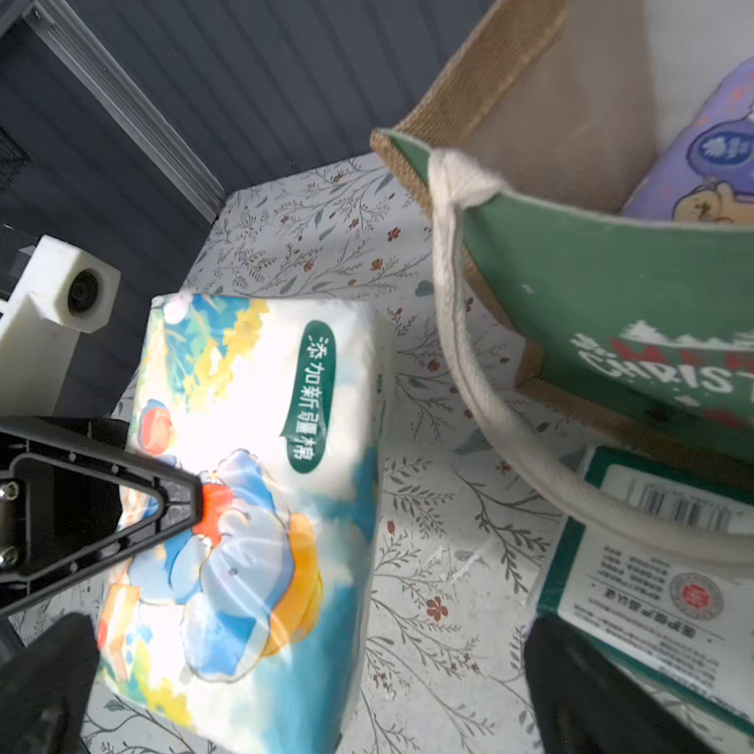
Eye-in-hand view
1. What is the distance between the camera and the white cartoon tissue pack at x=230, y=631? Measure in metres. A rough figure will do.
0.15 m
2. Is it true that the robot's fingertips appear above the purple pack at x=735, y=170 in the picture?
no
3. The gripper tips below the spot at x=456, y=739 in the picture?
no
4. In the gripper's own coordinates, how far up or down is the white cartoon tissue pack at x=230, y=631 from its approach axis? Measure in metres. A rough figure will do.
0.04 m down
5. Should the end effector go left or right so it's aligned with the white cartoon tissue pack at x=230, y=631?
left
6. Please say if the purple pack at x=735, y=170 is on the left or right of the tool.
right
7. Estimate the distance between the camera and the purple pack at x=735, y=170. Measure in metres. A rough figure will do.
0.20 m
